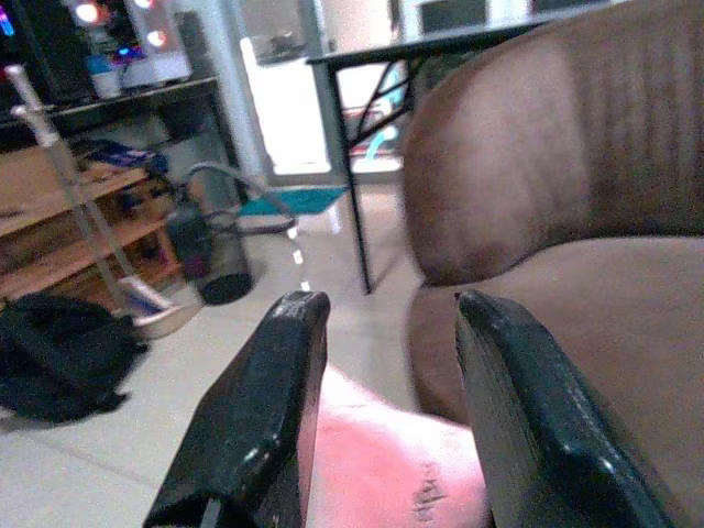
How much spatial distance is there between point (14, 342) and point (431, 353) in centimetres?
93.1

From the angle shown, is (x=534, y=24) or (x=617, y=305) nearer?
(x=617, y=305)

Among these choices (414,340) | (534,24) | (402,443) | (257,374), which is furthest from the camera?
(534,24)

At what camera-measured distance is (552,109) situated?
696 millimetres

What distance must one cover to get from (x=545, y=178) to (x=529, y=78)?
6.23 inches

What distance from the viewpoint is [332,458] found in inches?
20.81

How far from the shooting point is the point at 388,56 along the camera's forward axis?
3.272 ft

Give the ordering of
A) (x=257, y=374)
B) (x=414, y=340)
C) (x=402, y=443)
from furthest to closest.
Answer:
(x=414, y=340)
(x=402, y=443)
(x=257, y=374)

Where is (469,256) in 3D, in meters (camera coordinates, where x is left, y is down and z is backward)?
(-0.163, -0.014, -0.656)

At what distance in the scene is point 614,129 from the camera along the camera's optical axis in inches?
27.09

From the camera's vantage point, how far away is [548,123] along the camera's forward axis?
2.277 feet

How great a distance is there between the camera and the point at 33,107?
3.368ft

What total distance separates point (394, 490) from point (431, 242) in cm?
32.9

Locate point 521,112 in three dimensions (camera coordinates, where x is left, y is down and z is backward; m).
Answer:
(-0.252, -0.236, -0.683)

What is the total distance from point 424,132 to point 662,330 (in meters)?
0.390

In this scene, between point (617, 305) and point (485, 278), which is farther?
point (485, 278)

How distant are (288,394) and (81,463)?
1150 millimetres

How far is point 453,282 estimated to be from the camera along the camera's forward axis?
67.4 cm

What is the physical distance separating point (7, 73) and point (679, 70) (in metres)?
1.382

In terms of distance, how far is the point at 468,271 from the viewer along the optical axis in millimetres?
665

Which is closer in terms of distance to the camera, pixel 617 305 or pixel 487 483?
pixel 487 483

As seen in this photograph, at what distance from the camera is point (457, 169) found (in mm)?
627

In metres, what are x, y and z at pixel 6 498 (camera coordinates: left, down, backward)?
(0.723, 0.476, -0.912)
